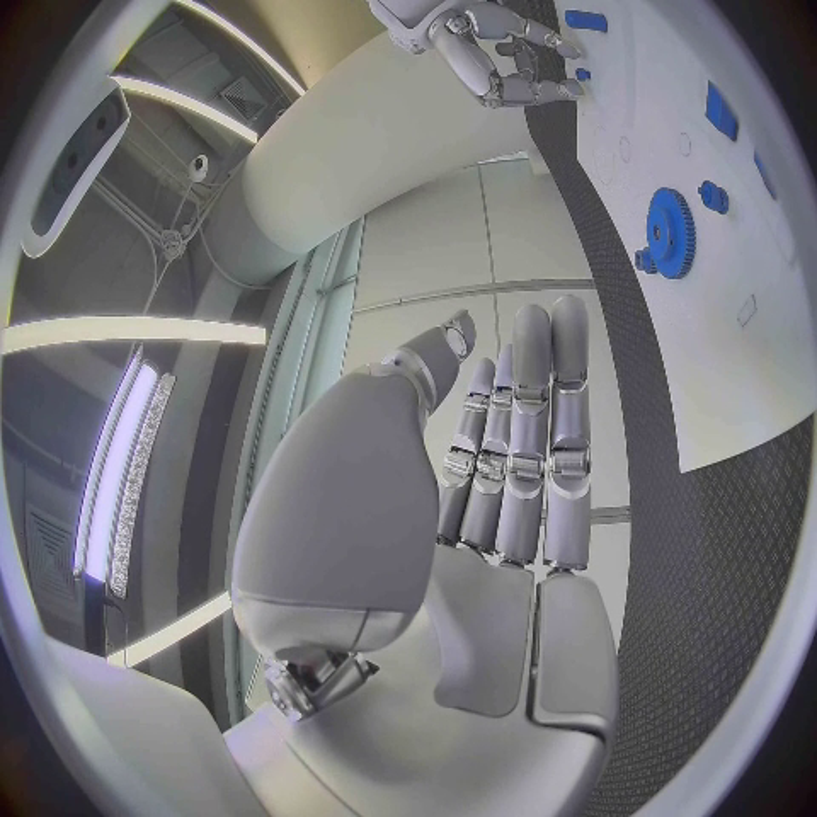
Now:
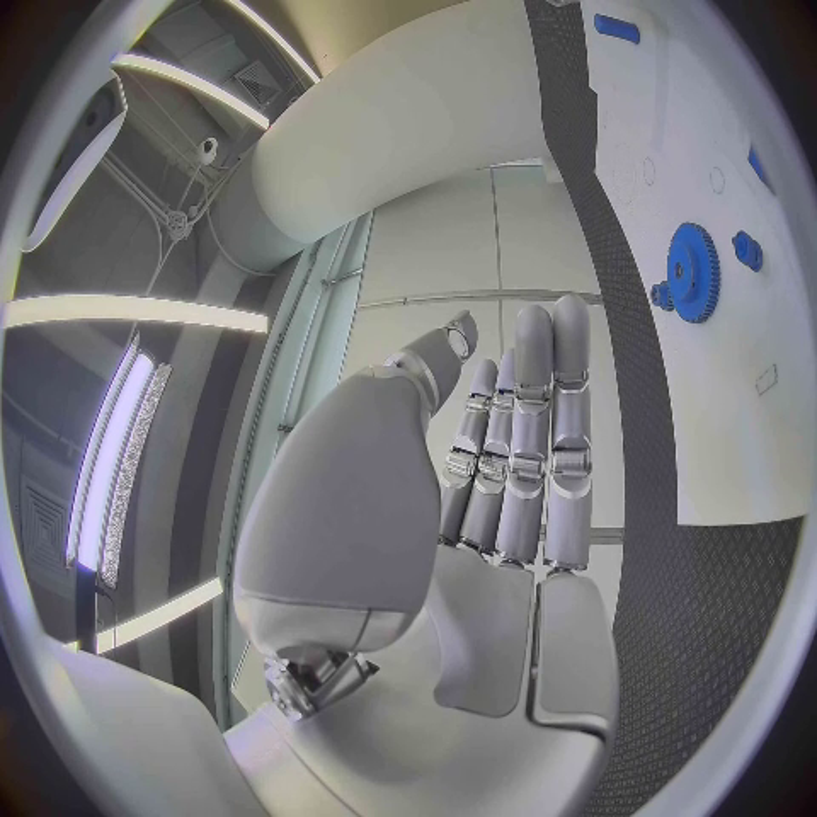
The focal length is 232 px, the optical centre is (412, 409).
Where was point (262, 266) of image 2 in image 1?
[257, 279]
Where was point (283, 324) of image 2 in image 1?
[280, 335]
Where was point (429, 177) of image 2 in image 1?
[418, 179]
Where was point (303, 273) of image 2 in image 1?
[298, 283]
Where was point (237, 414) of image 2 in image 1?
[239, 427]
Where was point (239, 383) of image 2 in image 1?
[239, 397]
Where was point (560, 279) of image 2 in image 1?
[552, 268]
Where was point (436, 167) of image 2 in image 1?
[424, 169]
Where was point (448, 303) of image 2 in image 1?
[444, 301]
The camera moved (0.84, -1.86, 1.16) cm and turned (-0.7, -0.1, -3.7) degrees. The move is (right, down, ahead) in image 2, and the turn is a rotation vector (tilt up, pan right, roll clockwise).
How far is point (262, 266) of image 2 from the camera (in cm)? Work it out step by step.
In image 1: (257, 279)
Lens distortion: too large to triangulate
Estimated depth ~ 168.4 cm
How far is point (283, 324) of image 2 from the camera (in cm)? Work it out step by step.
In image 1: (280, 335)
Lens distortion: too large to triangulate
Estimated depth ~ 173.9 cm
